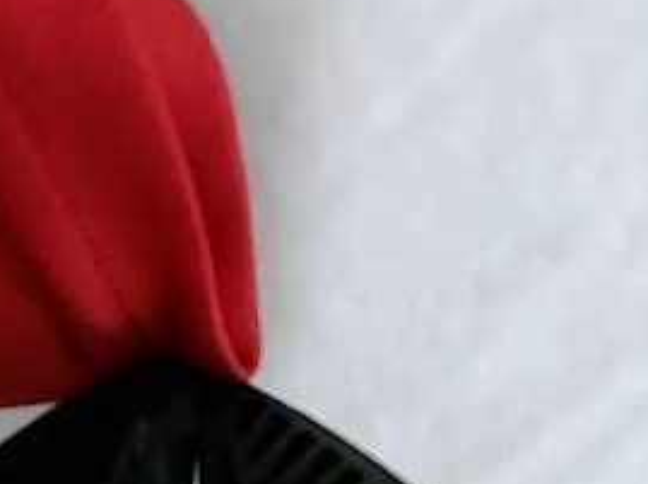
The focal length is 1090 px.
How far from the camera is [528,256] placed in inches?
7.06

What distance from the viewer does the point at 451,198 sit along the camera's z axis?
171 millimetres

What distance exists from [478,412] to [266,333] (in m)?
0.04

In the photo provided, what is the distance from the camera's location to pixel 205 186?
0.461 feet

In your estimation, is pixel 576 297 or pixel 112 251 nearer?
pixel 112 251

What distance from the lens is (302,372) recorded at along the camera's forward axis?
0.18 m

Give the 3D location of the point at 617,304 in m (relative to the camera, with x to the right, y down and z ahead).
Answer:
(0.049, 0.011, 0.188)

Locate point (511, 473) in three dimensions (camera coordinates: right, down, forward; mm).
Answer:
(34, 42, 203)

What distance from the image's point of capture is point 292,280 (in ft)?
0.56

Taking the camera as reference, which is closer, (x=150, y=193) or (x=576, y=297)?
(x=150, y=193)

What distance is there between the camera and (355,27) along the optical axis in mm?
153

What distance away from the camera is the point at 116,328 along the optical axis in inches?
5.46

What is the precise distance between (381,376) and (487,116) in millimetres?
49

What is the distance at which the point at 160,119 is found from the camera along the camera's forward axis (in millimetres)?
128

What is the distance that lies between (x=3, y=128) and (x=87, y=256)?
1.9 centimetres

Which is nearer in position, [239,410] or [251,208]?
[239,410]

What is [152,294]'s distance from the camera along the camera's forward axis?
5.45 inches

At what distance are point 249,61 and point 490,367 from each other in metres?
0.07

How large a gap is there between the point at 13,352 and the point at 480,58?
0.256 feet

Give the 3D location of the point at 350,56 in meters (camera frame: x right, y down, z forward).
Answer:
(0.004, -0.026, 0.155)

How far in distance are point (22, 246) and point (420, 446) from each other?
0.09 meters
